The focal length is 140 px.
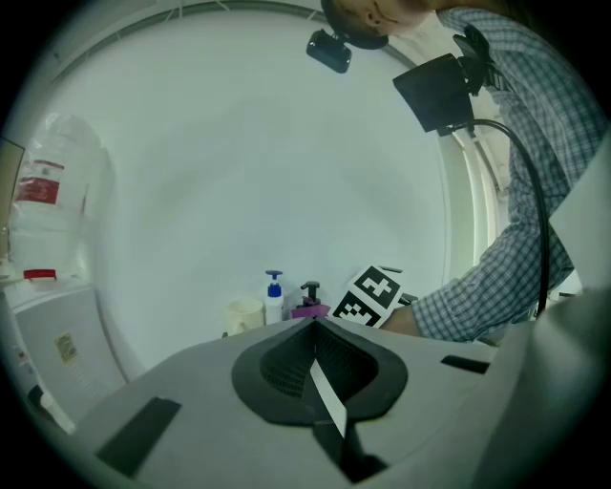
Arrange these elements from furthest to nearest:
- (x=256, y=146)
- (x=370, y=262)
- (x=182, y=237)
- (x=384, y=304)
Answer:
(x=370, y=262) → (x=256, y=146) → (x=182, y=237) → (x=384, y=304)

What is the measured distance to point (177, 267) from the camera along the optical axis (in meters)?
0.272

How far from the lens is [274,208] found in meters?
0.352

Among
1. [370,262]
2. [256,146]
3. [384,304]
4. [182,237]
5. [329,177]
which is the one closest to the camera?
[384,304]

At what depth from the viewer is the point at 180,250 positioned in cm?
27.7

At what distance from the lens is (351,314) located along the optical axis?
17.1cm

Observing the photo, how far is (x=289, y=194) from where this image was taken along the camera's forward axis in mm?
364

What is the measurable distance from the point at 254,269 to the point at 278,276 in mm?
62

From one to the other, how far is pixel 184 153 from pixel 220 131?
4.36 inches

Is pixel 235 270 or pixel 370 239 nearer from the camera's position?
pixel 235 270

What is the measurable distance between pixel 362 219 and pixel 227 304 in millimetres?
454

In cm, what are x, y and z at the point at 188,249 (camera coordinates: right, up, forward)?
(-27.8, -1.3, 28.4)

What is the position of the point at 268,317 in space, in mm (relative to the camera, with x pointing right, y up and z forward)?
(-82, -159, 286)

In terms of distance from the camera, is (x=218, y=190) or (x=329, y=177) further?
(x=329, y=177)

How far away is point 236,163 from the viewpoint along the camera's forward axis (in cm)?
31.7

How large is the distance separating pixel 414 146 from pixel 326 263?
2.425 ft

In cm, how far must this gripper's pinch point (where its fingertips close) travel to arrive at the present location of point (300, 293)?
28.3

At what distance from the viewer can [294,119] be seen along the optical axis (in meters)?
0.360

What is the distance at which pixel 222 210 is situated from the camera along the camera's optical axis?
31.2 centimetres

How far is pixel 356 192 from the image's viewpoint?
42.9 cm

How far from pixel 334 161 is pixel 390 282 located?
15.00 inches

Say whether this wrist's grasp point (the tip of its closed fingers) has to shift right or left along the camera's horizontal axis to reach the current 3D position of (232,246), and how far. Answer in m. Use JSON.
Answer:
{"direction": "left", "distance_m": 0.185}

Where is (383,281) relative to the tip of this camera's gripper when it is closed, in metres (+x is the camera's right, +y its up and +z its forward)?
(0.093, 0.004, 0.065)

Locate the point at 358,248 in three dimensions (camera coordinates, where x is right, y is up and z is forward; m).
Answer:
(0.163, -0.015, 0.438)

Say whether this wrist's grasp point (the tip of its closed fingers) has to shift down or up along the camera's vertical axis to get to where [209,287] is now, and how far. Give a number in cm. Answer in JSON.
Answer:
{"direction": "down", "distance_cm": 5.0}

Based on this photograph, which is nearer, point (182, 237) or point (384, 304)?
point (384, 304)

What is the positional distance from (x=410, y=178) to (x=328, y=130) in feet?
1.327
